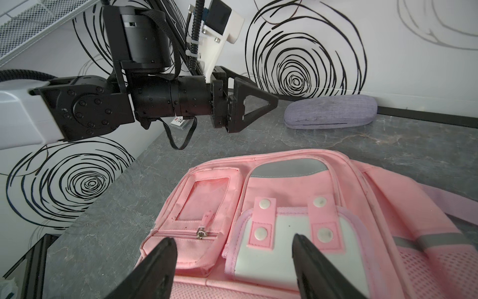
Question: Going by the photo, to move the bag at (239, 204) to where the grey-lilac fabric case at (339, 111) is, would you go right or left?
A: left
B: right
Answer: B

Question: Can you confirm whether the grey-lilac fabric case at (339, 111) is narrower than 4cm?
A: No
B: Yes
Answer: A

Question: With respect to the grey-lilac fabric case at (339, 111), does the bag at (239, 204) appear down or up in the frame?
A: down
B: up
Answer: A

